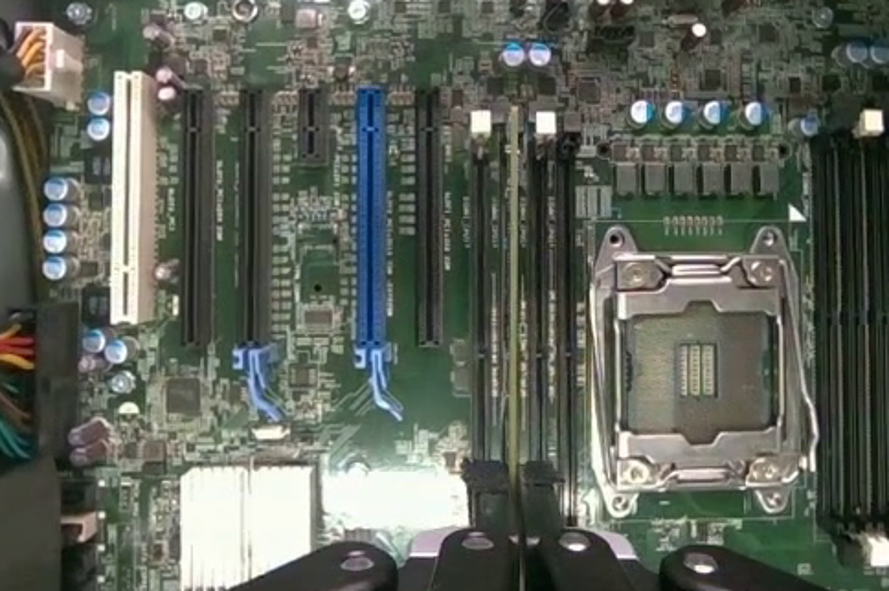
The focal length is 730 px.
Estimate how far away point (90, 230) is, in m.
0.255
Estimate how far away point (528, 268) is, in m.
0.259
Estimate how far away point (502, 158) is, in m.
0.259
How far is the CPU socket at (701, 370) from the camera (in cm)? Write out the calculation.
Actual size ~ 8.2 cm
Endpoints: (699, 254), (704, 487)
Size in the image = sqrt((704 - 699)**2 + (487 - 254)**2) = 233 px
Depth = focal length * actual size / size in the image = 730 * 8.2 / 233 = 25.7 cm
